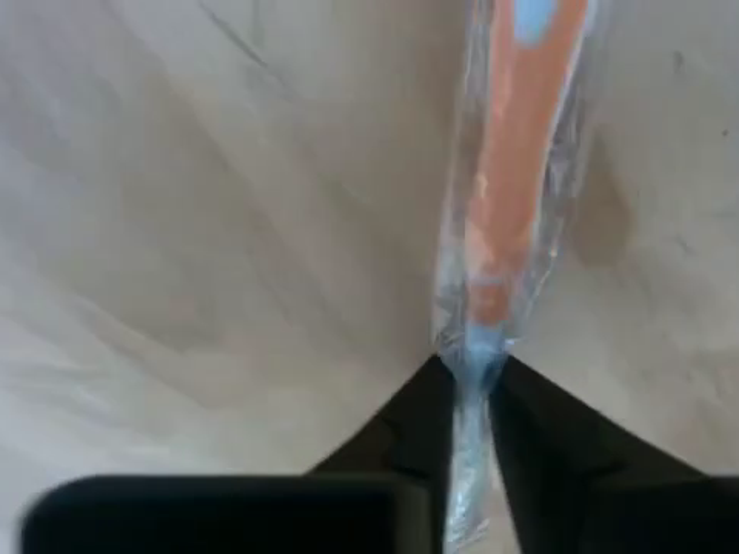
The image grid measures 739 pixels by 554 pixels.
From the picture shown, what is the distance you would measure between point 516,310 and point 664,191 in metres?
0.034

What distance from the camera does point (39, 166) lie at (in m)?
0.090

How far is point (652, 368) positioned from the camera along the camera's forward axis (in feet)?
0.346

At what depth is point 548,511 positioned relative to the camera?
6.6 centimetres

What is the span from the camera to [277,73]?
0.078 meters

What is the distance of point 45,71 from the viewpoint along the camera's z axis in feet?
0.266

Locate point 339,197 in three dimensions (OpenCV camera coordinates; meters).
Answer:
(-0.005, -0.014, 0.089)

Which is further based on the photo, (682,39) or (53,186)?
(53,186)

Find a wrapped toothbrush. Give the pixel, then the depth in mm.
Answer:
(516, 154), 79 mm

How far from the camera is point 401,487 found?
37mm

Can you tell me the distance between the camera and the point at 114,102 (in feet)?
0.271

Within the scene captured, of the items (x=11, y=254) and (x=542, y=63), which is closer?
(x=542, y=63)

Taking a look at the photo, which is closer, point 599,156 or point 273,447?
point 599,156

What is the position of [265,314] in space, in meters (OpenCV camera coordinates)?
(-0.021, 0.008, 0.104)

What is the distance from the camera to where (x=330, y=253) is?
9.5 centimetres

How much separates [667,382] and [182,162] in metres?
0.110

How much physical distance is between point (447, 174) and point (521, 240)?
1.8 centimetres

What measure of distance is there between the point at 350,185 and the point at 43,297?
6.6 cm
